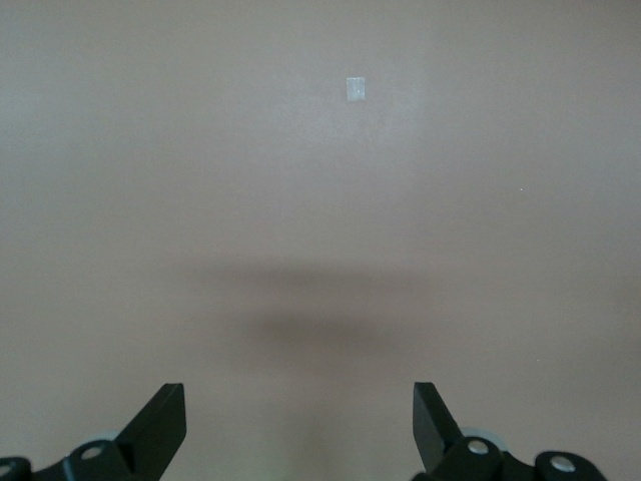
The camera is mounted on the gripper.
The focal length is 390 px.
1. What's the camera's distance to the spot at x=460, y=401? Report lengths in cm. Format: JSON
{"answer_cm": 60.0}
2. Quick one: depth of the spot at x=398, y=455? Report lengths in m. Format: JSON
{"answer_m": 0.618}
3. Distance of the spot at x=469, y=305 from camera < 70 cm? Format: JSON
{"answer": true}
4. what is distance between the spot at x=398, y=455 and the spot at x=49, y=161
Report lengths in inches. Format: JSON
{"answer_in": 27.2}
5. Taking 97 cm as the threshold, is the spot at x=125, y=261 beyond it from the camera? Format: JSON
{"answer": false}
